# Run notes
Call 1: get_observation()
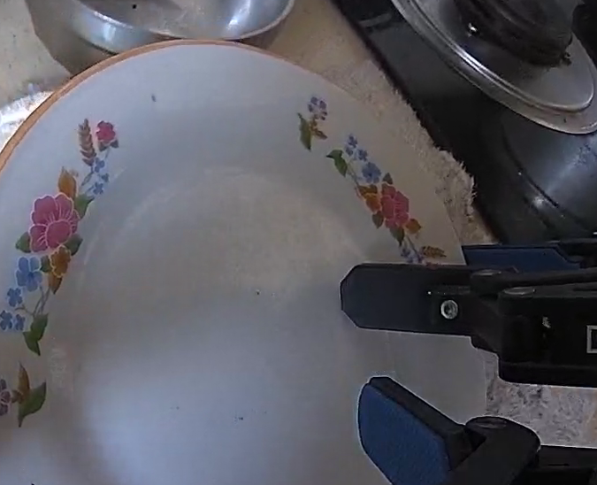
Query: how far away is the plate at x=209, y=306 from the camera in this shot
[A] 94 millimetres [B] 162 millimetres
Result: B
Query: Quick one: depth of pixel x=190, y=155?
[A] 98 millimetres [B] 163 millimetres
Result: B
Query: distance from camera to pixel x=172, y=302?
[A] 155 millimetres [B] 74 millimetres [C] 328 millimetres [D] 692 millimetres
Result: A
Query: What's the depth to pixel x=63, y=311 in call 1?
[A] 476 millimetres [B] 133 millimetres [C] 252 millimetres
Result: B
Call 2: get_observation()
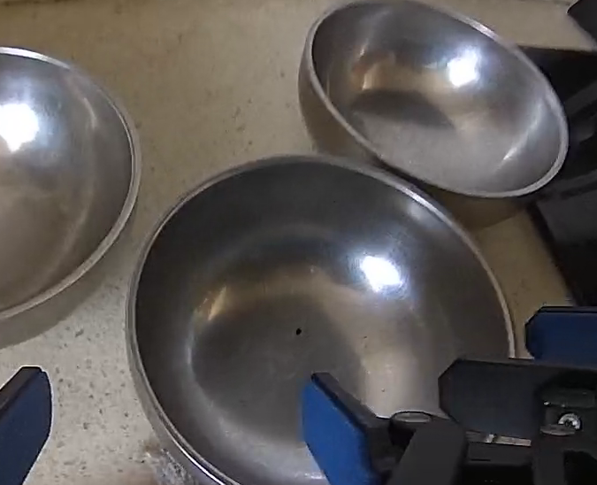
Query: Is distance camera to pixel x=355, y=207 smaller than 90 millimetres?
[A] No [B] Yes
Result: A
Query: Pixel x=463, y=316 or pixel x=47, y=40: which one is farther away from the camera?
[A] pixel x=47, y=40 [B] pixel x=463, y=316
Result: A
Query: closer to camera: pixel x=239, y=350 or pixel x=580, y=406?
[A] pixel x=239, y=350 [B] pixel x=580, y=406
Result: B
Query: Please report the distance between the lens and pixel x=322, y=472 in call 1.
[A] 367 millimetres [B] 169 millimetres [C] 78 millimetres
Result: B
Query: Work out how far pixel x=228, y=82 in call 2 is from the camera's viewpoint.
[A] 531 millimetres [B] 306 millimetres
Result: B
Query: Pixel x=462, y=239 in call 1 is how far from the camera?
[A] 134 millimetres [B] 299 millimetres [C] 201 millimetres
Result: B
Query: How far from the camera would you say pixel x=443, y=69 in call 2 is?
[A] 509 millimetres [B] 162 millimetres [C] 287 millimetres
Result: C
